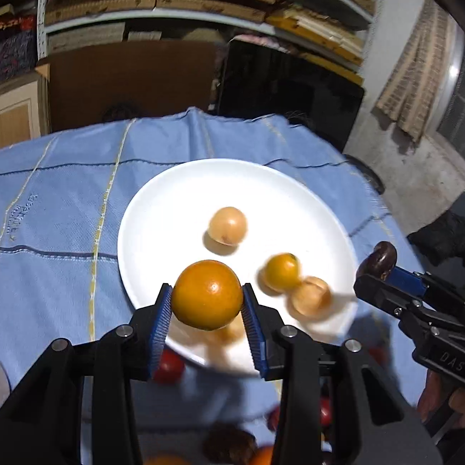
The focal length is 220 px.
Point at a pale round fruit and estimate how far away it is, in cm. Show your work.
Pixel: (228, 226)
Endpoints: (210, 219), (246, 233)
Span in pixels = sqrt((246 - 210)^2 + (233 - 219)^2) = 39 px
Physical span: about 3.6 cm
Distance = focal length * physical span / span in pixels = 220 * 3.6 / 39 = 20.3 cm
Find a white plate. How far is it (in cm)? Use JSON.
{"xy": [173, 200], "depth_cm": 24.8}
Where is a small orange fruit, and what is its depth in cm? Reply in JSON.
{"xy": [282, 271], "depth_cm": 18.8}
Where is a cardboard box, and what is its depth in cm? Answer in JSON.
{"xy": [133, 82], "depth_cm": 82.6}
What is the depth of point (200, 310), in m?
0.10
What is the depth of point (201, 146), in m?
0.34
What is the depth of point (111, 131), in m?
0.35
